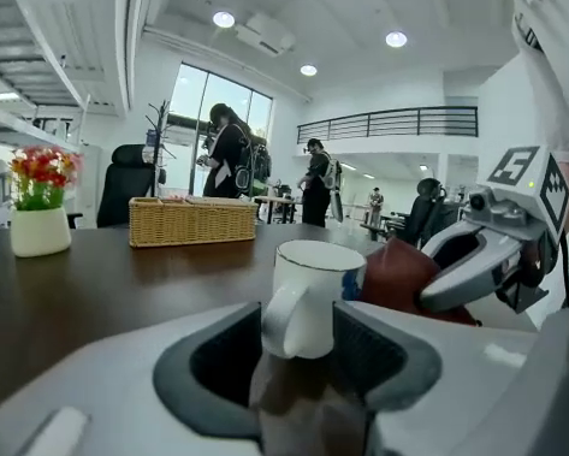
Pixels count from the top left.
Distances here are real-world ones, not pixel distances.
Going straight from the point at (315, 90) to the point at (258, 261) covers 7.427 m.
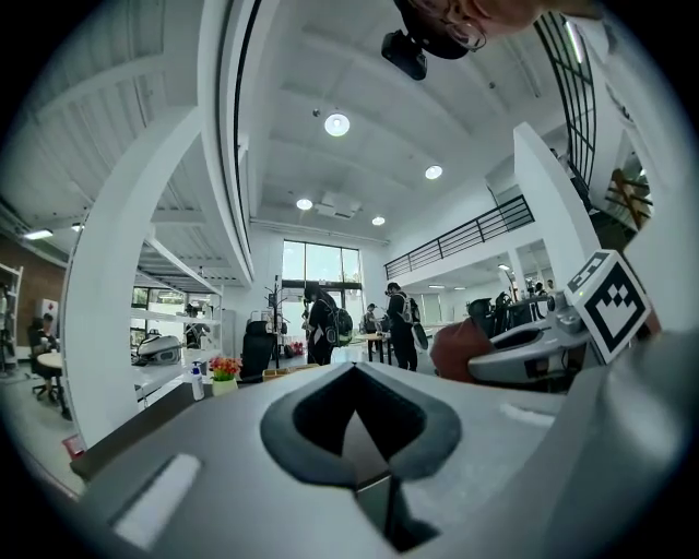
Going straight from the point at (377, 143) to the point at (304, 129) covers 1.927 m.
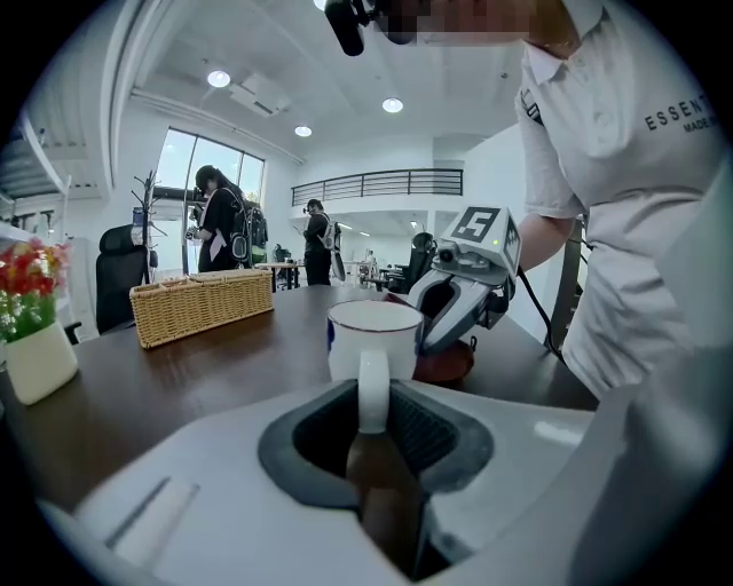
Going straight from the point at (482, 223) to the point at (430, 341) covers 0.145 m.
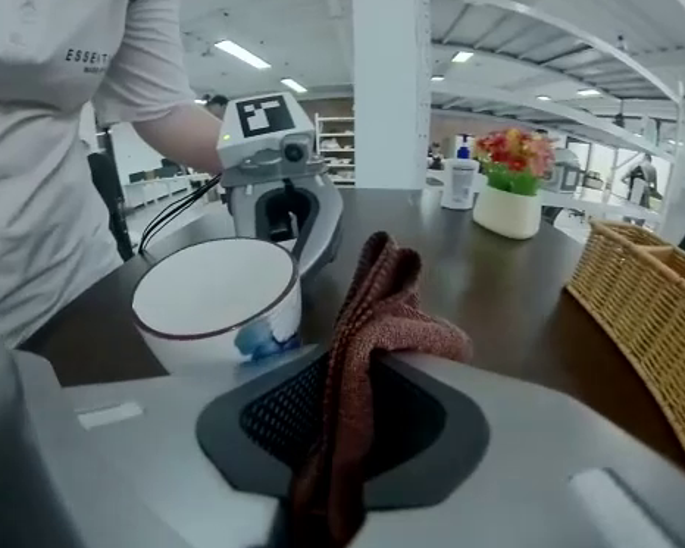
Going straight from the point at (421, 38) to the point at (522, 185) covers 0.701 m.
